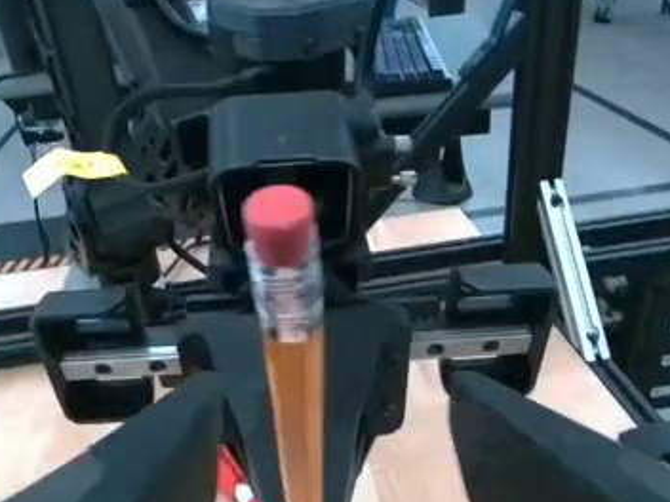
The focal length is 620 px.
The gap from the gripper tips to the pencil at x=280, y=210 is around 0.037 m.
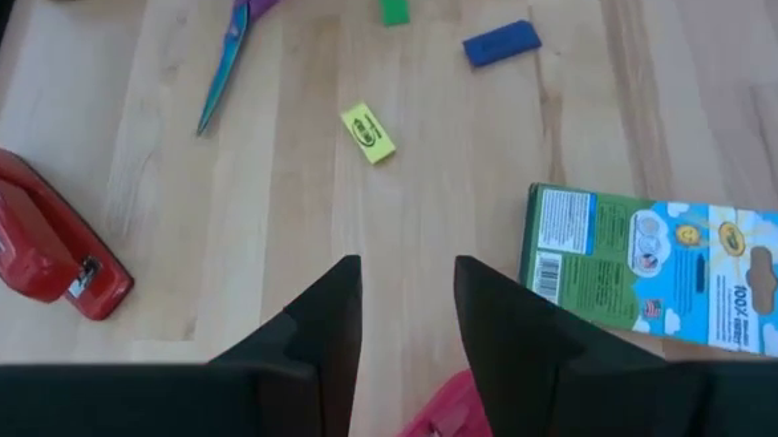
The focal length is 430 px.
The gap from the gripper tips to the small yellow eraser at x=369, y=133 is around 0.197 m.
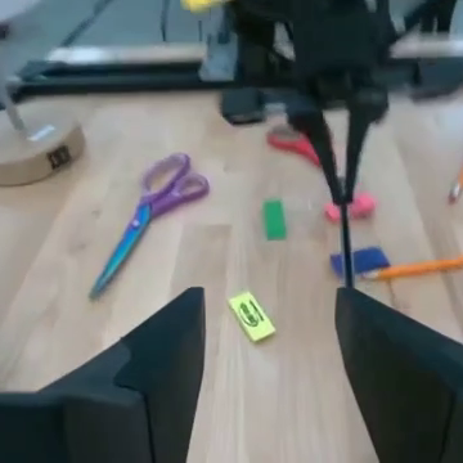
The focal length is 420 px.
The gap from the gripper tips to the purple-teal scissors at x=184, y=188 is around 0.362 m.
